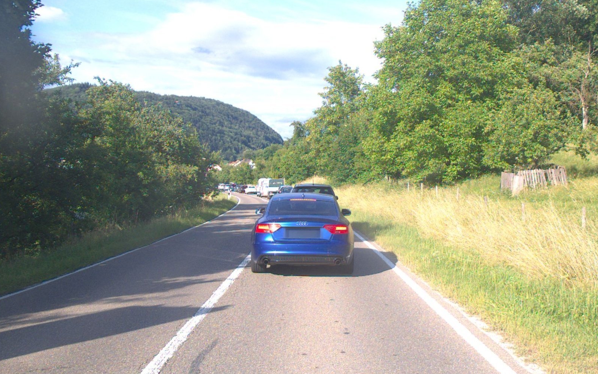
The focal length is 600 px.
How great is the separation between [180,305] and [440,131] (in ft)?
93.8

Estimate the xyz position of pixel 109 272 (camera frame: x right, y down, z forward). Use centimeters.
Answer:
(-333, 144, 1075)

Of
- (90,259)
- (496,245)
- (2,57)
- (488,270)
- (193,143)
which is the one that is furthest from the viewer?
(193,143)

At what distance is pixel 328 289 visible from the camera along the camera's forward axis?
8.93m

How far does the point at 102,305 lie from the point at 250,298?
6.21ft

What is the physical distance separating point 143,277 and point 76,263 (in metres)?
2.14

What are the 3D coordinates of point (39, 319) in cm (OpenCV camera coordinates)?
(-295, 143, 695)

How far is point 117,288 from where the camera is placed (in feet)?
29.3

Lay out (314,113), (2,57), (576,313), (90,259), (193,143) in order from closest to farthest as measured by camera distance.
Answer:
1. (576,313)
2. (2,57)
3. (90,259)
4. (193,143)
5. (314,113)

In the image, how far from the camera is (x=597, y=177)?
26.9m

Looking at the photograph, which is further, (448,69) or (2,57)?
(448,69)

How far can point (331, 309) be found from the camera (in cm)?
746

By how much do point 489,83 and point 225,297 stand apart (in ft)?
100

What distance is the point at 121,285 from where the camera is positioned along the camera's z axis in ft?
30.1

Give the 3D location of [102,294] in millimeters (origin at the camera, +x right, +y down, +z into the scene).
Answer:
(-2759, 1430, 8552)

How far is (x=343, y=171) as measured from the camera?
2422 inches

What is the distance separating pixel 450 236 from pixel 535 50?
113 feet

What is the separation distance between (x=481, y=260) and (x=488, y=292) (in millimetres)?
3109

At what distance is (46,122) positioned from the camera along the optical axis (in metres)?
13.8

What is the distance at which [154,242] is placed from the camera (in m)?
16.7

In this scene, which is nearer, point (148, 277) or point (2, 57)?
point (2, 57)

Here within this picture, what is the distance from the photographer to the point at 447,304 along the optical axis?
7.95 m

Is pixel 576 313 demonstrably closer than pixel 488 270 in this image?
Yes
